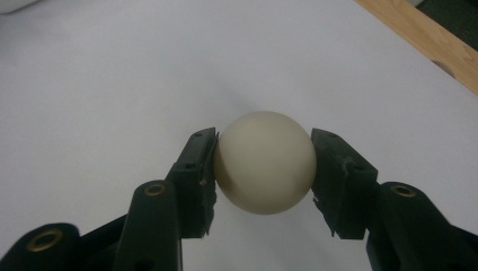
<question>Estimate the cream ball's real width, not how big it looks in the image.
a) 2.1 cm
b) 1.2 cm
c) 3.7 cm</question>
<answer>c)</answer>
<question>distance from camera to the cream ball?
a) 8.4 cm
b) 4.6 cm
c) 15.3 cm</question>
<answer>a)</answer>
